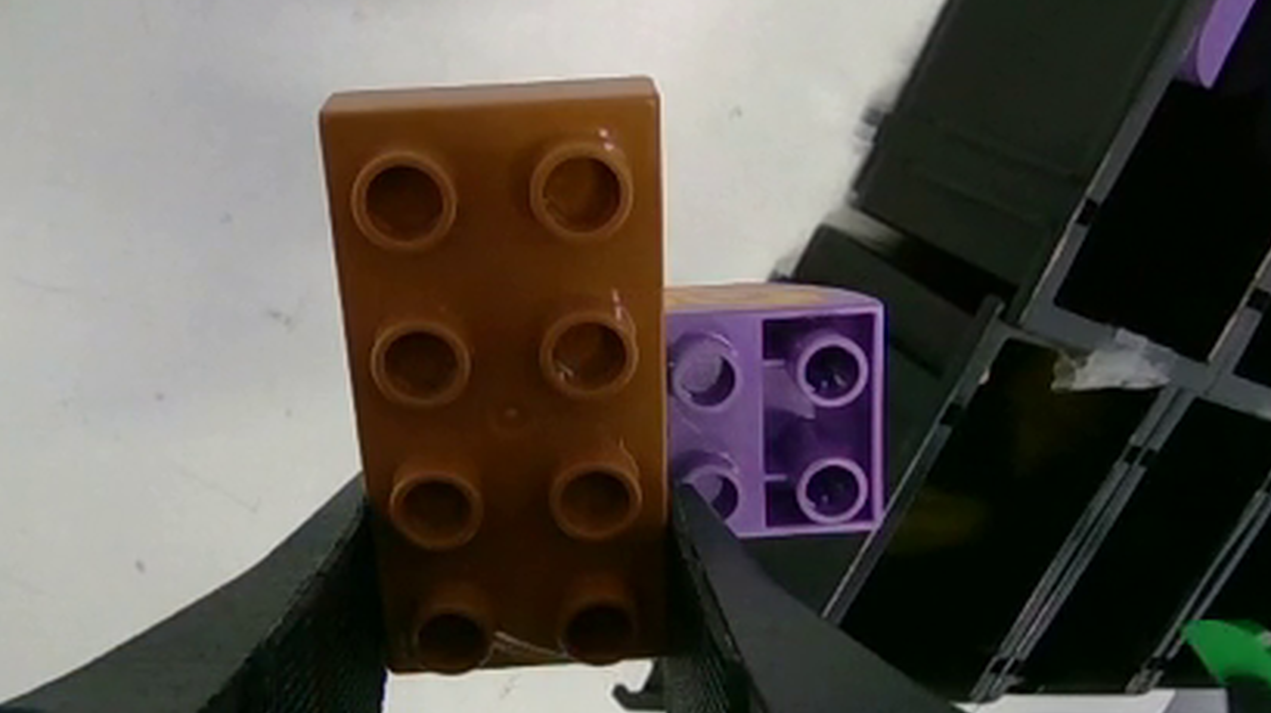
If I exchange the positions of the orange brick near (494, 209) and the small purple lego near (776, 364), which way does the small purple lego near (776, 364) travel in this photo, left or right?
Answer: left
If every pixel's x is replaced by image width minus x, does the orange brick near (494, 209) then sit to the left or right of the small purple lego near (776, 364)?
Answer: right
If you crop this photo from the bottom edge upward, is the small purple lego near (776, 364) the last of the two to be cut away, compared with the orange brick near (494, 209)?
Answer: no
